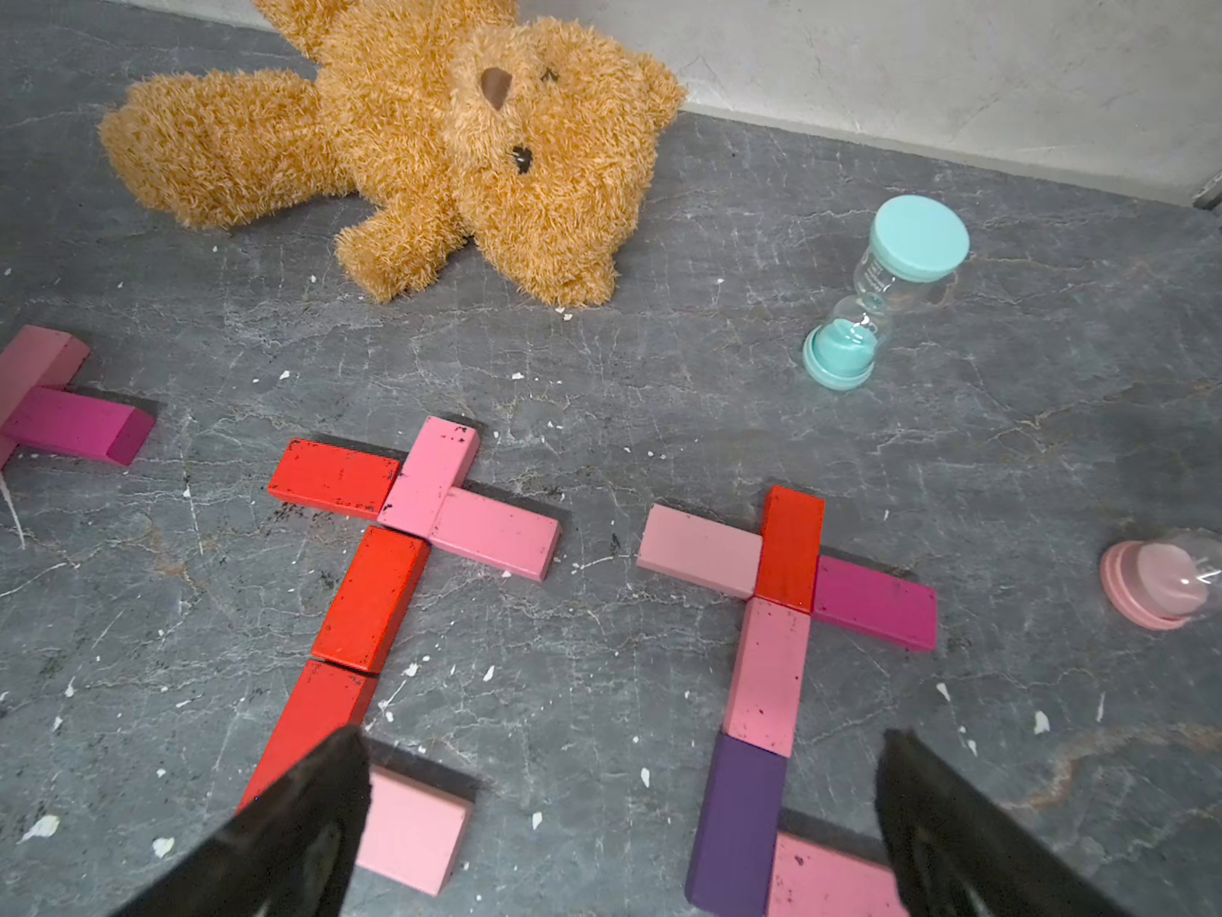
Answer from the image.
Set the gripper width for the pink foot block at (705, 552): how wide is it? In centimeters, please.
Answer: 3.1 centimeters
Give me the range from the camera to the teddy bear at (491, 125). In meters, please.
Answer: 0.260 meters
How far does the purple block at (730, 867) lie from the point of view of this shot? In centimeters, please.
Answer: 20.9 centimeters
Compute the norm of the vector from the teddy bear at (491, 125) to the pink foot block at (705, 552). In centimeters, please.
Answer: 22.9 centimeters
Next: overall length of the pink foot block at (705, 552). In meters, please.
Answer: 0.060 meters
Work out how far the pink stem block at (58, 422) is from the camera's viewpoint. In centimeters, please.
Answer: 27.3 centimeters
